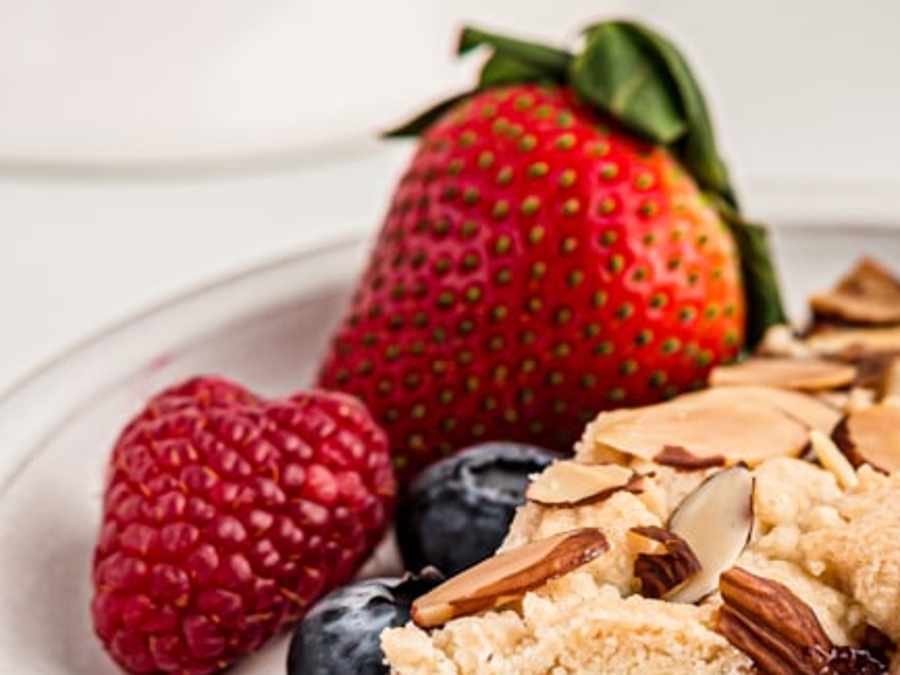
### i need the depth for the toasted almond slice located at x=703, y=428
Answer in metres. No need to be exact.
0.48 m

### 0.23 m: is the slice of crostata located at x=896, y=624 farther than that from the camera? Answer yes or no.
yes

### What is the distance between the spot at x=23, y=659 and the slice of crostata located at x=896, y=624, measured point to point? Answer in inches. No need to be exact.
3 in

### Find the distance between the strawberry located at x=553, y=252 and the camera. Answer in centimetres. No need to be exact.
50 cm

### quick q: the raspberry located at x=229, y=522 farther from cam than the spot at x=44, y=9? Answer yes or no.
no

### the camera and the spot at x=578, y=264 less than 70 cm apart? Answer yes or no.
yes

